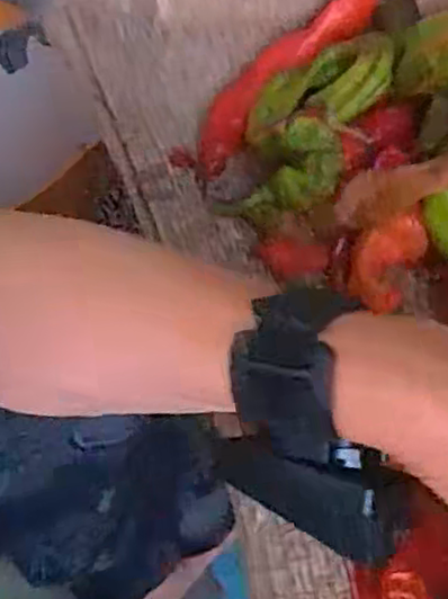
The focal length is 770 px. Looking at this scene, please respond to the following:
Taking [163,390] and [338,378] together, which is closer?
[338,378]

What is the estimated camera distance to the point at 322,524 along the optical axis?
270mm

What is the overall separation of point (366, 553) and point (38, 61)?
568 millimetres

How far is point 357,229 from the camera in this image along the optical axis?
1.289 feet

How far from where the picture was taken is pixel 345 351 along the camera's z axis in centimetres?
23.5

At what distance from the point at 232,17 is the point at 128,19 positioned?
0.200 feet

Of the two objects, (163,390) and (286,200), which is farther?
(286,200)

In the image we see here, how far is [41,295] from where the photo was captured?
0.277 meters

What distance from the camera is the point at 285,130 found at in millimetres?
380

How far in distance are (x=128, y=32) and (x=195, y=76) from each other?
0.151ft

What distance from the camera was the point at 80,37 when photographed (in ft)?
1.438

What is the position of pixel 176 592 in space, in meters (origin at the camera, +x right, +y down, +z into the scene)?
(-0.041, 0.252, 0.667)

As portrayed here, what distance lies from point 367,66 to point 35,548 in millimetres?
297

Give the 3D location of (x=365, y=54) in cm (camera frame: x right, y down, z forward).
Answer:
(7.1, -12.3, 38.1)

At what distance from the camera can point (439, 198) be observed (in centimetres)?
38.9

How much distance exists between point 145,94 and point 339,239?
14.8cm

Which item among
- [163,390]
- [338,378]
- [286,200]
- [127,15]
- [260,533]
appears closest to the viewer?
[338,378]

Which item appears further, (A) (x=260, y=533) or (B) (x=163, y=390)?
(A) (x=260, y=533)

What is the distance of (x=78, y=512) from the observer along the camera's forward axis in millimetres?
390

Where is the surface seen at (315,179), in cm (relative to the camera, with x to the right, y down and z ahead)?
(4.5, -5.9, 37.8)

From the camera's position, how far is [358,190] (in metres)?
0.385

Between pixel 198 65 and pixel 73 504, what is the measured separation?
259mm

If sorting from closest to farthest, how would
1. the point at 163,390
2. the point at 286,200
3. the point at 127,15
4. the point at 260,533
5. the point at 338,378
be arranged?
the point at 338,378, the point at 163,390, the point at 260,533, the point at 286,200, the point at 127,15
